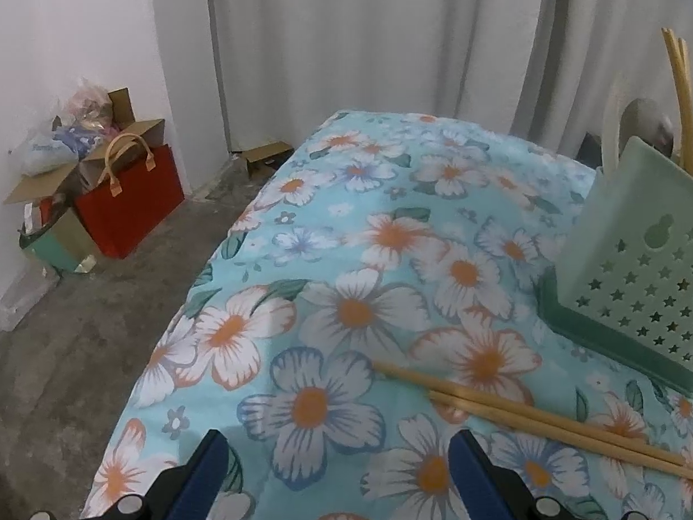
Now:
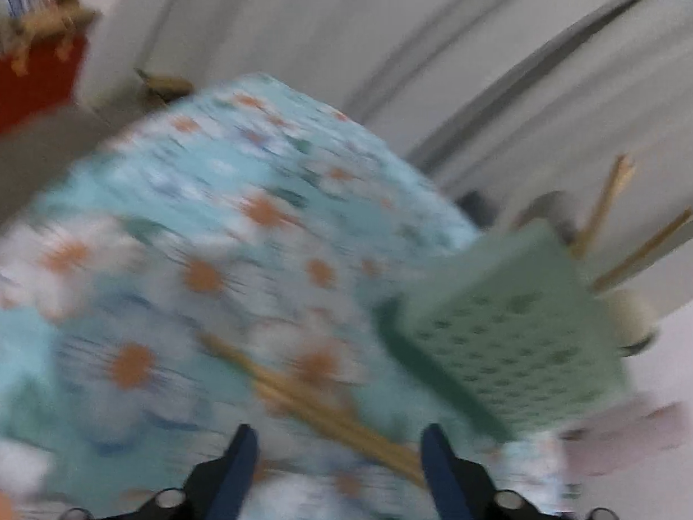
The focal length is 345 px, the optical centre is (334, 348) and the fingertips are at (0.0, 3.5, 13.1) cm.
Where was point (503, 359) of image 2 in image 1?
[664, 300]
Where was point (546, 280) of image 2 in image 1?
[668, 200]
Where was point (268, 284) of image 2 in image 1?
[417, 299]
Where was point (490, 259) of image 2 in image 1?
[611, 199]
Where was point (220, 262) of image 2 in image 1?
[365, 295]
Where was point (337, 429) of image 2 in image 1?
[517, 420]
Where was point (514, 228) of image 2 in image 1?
[618, 157]
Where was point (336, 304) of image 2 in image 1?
[489, 298]
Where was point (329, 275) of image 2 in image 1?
[474, 272]
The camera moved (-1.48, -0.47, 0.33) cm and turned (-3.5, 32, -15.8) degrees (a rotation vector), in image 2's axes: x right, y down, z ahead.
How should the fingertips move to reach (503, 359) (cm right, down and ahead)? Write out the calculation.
Same point in image 1: (664, 300)
Lens distortion: too large to triangulate
Depth ~ 22.0 cm
Right of the camera ~ 11.8 cm
Down from the camera ~ 0.8 cm
From the fingertips = (right, down, depth) - fingertips = (11.8, 0.8, 22.0) - (0.0, 3.5, 13.1) = (11.8, -2.7, 8.9) cm
Between the fingers? no
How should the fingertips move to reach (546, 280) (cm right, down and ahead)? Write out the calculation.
Same point in image 1: (668, 200)
Lens distortion: too large to triangulate
Depth ~ 16.6 cm
Right of the camera ~ 12.0 cm
Down from the camera ~ -3.8 cm
From the fingertips = (right, down, depth) - fingertips = (12.0, -3.8, 16.6) - (0.0, 3.5, 13.1) = (12.0, -7.3, 3.5) cm
Between the fingers? no
